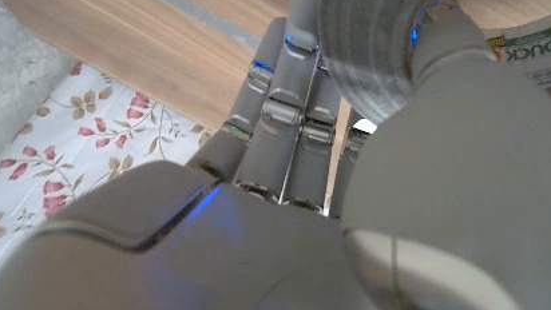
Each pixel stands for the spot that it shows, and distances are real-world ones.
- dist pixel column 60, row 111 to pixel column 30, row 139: 56 millimeters
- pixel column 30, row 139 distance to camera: 523 millimeters
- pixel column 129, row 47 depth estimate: 421 millimeters
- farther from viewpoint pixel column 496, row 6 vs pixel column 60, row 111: pixel column 60, row 111
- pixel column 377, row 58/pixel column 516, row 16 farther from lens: pixel column 516, row 16
